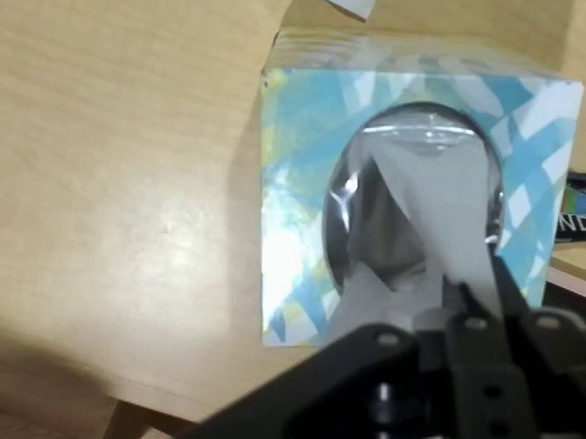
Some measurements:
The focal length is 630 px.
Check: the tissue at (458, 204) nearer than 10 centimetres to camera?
no

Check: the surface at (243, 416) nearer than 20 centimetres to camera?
yes

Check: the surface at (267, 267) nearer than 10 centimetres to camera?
no

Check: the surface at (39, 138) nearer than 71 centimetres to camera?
yes

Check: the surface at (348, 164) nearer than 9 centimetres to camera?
no

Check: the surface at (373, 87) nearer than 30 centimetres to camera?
yes

